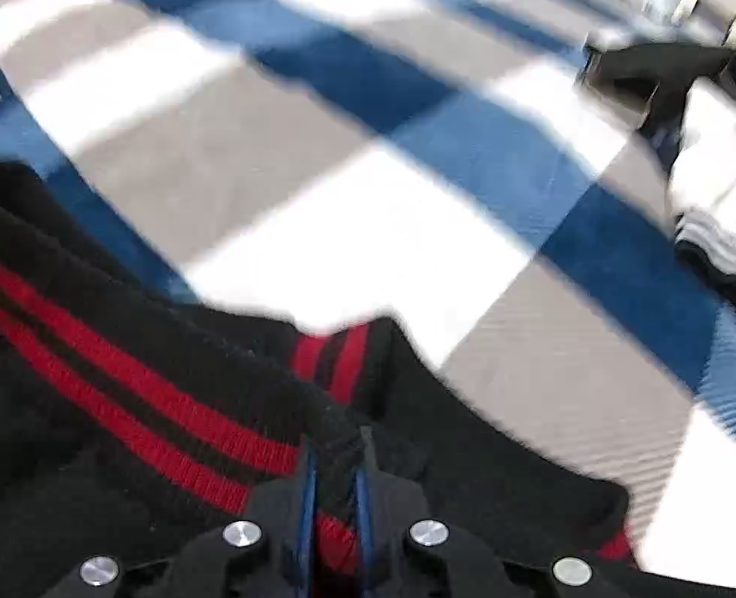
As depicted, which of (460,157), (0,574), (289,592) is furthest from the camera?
(460,157)

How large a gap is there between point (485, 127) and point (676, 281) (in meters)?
0.202

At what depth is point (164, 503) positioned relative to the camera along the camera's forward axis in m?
0.120

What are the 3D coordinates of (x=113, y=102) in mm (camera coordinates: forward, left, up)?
(323, 209, 169)

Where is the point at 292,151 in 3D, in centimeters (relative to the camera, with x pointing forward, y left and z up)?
(31.6, 5.2, 10.5)

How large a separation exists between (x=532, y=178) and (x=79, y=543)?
0.365m

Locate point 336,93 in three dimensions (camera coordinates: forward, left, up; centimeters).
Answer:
(36.1, 2.4, 17.2)

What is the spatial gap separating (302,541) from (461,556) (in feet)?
0.089

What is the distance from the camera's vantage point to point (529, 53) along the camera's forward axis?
1.587 feet

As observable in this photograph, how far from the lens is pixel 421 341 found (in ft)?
0.835

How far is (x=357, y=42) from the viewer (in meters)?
0.419

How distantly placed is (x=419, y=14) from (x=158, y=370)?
52.8cm

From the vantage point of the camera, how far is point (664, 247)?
1.096 feet

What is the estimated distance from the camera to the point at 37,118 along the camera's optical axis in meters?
0.306

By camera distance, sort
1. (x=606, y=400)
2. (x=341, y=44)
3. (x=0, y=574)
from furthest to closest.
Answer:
(x=341, y=44)
(x=606, y=400)
(x=0, y=574)

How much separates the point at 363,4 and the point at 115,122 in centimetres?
33.5

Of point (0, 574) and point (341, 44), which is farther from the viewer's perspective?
point (341, 44)

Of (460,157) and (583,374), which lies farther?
(460,157)

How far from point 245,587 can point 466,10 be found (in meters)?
0.660

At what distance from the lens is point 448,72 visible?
0.412 metres

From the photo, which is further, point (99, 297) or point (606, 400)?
point (606, 400)

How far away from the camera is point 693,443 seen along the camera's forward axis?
0.801ft

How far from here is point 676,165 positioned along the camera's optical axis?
1.217 feet
